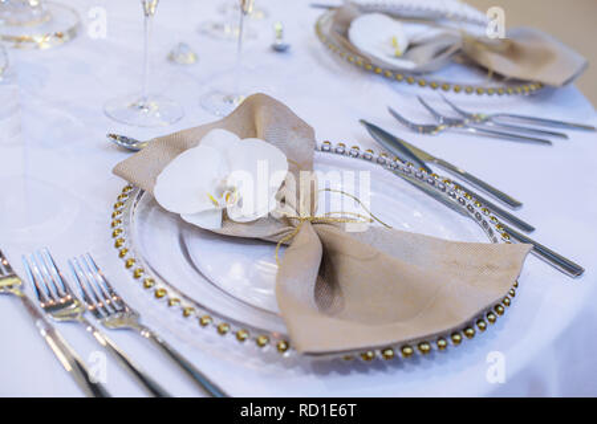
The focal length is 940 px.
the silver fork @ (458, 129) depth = 97.5 centimetres.
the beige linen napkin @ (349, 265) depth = 70.4 centimetres.
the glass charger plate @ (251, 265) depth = 72.3 centimetres.
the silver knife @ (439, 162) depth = 89.8 centimetres.
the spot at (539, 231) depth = 83.5 centimetres.
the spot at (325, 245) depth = 72.2 centimetres.
